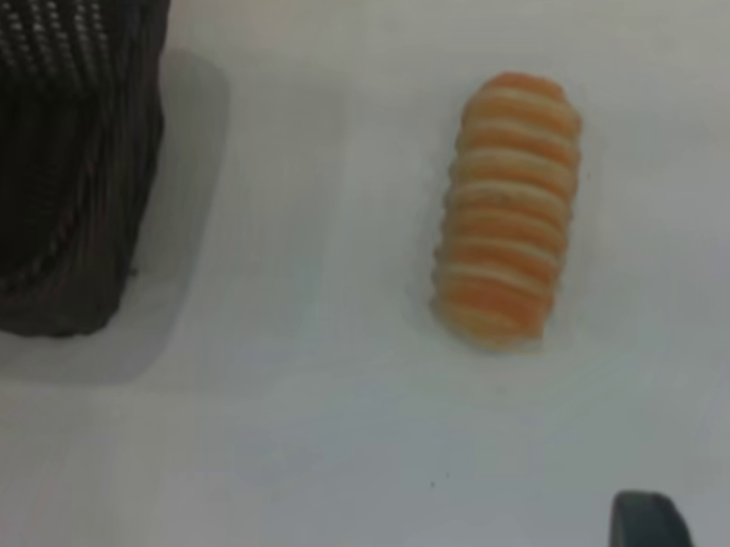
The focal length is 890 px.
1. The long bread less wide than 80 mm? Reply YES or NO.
YES.
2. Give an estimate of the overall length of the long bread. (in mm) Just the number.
143
